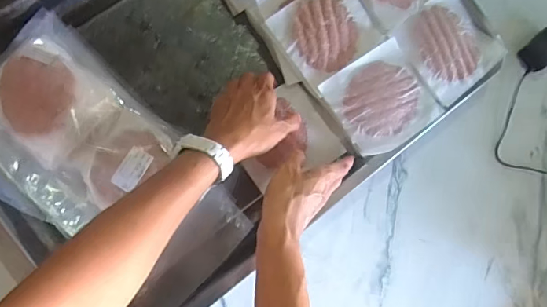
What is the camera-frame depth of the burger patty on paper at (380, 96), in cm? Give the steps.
Edge pixels: (352, 61), (406, 140)
Real size across the line of sight ≈ 11.1 cm
Size in the image = √((406 − 352)² + (140 − 61)²) = 96 px
Focal length ≈ 440 px
Distance = focal length × real size ÷ size in the image = 440 × 11.1 ÷ 96 = 50.9 cm
